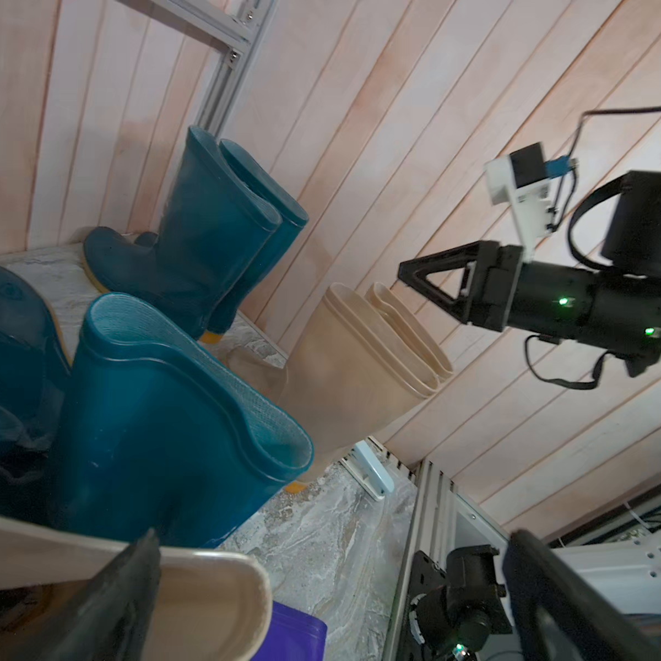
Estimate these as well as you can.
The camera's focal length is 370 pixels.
Question: Does the blue boot located at (174, 450) need moving right or left to be centred horizontally in the frame?
Answer: Right.

Question: Are the gripper's fingertips right or left of the dark teal boot located at (218, 223) from this viewpoint?
Answer: Right.

Question: Which way, closer to the camera or farther from it, must the blue boot located at (174, 450) be carried to arrive at the dark teal boot located at (218, 223)?
Answer: Farther.

Question: Say whether the dark teal boot located at (218, 223) appears up or down from the blue boot located at (174, 450) in the image.
Answer: Up.

